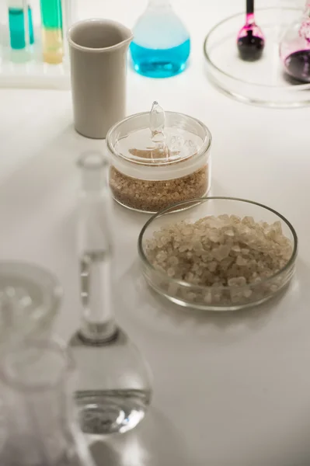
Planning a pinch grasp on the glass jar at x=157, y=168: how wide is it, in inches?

Around 2.6 inches.

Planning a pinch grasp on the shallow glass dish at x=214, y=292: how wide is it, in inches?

Around 3.9 inches.

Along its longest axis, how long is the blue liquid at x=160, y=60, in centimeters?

Around 4.6 centimeters.

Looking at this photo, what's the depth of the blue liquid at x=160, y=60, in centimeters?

Around 90.6 centimeters.

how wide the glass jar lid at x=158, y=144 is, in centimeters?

Around 7.4 centimeters.

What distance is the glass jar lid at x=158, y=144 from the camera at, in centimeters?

Around 77.4 centimeters.

